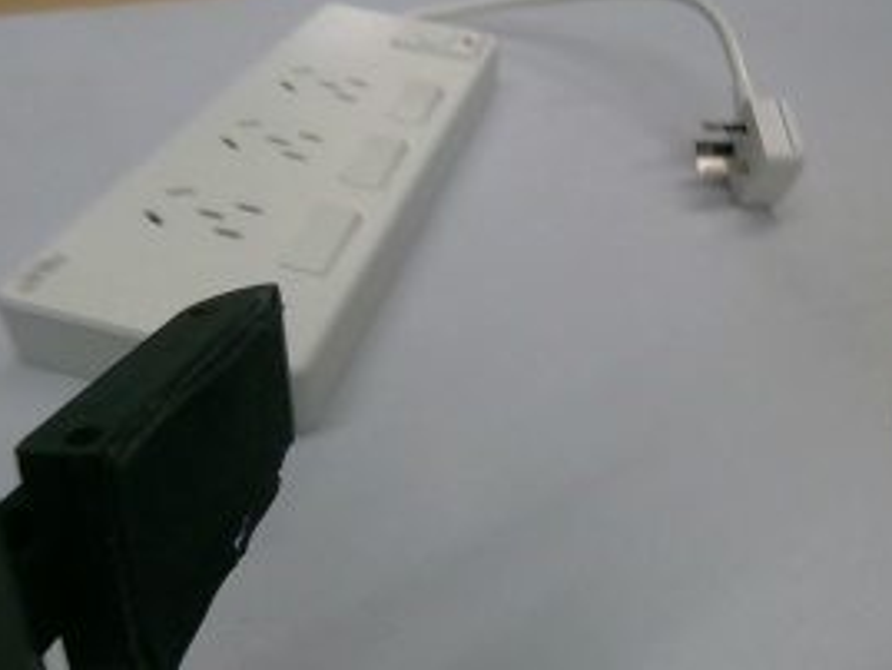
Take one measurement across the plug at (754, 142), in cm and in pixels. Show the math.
Physical span: about 3.8 cm
Endpoints: (728, 183), (783, 100)
Span in pixels = sqrt((783 - 728)^2 + (183 - 100)^2) = 100 px
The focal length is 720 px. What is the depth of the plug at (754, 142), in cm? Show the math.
Distance = focal length * physical span / span in pixels = 720 * 3.8 / 100 = 27.4 cm
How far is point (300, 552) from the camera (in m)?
0.167
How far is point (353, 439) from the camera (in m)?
0.192
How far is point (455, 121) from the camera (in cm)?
28.1
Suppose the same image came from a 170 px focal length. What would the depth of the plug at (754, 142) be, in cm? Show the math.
Distance = focal length * physical span / span in pixels = 170 * 3.8 / 100 = 6.5 cm
